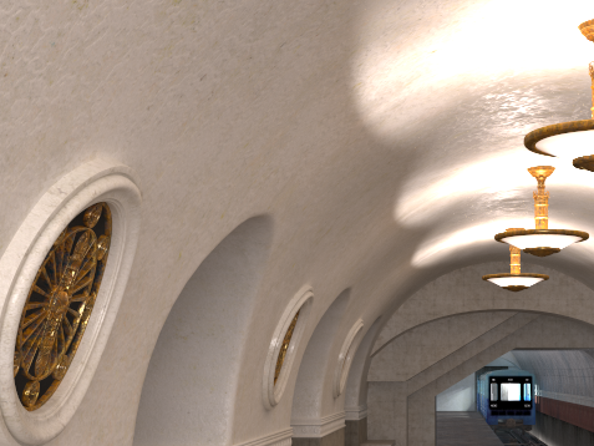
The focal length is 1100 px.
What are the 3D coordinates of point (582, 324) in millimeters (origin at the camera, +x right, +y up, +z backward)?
(5675, -2011, -21517)

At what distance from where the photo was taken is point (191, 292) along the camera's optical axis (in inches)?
338

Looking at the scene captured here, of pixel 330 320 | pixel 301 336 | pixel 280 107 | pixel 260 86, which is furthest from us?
pixel 330 320

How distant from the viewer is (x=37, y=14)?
3431mm

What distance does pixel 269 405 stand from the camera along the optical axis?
10.2 m

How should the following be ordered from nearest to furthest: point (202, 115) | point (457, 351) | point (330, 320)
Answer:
point (202, 115)
point (330, 320)
point (457, 351)

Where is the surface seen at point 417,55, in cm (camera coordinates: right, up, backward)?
(74, 102, -676)

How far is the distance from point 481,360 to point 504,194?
1059cm

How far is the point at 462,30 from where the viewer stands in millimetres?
6633

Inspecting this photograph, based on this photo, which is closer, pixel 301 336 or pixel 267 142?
pixel 267 142

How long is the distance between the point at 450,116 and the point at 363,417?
531 inches

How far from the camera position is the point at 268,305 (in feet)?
29.9

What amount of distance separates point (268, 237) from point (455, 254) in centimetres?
1085

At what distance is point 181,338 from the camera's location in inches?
346

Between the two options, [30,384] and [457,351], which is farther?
[457,351]

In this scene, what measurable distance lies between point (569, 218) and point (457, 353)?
8.15 m

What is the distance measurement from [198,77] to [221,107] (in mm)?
492

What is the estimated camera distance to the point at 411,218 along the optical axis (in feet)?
41.3

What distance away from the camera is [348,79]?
6.44 meters

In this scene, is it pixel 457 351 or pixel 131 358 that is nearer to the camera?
pixel 131 358

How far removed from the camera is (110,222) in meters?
4.81

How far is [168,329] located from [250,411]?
126 centimetres

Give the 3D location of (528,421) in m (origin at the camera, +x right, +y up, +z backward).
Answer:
(10.05, -8.63, -46.95)
